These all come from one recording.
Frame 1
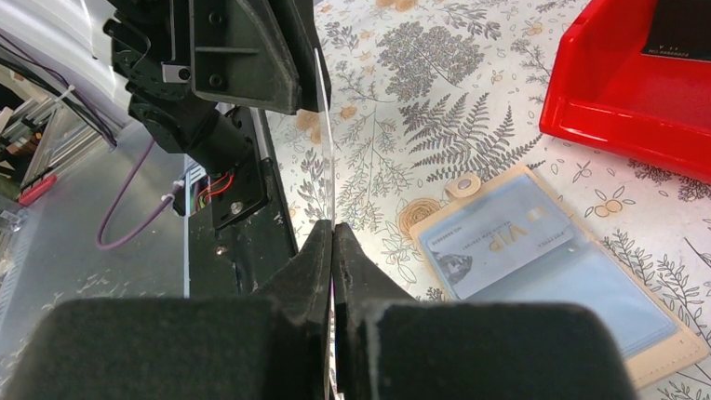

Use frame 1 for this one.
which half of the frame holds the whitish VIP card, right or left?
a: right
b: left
a
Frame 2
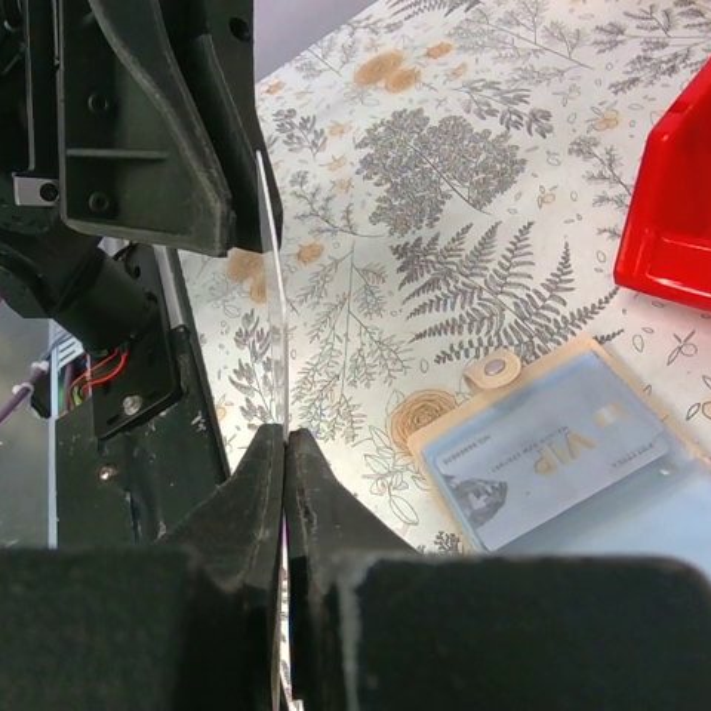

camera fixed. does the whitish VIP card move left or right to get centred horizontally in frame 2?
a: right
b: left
b
